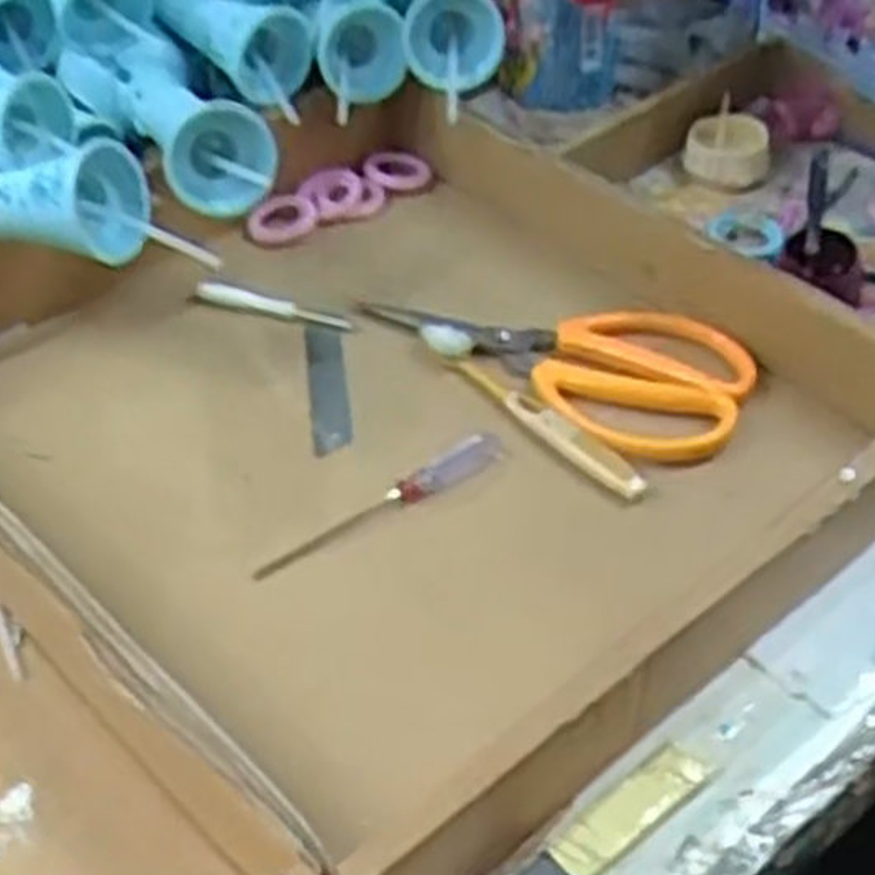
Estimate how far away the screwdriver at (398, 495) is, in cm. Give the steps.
Edges: (258, 581), (493, 435)
True size across the view ≈ 11.5 cm
Size in the image = √((493 - 258)² + (581 - 435)²) = 277 px
Focal length ≈ 1320 px
Distance = focal length × true size / size in the image = 1320 × 11.5 / 277 = 54.8 cm
